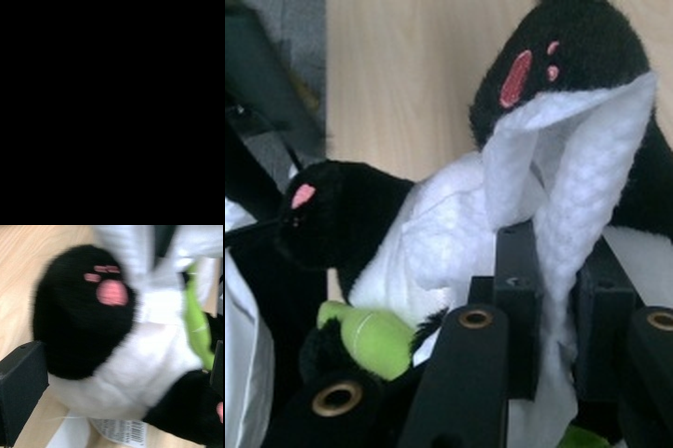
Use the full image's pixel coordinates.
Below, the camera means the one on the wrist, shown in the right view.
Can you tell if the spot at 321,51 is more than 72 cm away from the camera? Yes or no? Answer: yes
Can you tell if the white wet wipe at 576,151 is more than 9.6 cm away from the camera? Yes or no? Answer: no
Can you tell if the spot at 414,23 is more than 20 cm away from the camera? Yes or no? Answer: yes
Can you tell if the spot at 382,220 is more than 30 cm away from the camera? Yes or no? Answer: no
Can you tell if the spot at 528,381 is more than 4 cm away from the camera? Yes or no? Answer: yes
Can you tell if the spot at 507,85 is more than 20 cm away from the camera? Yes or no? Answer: no
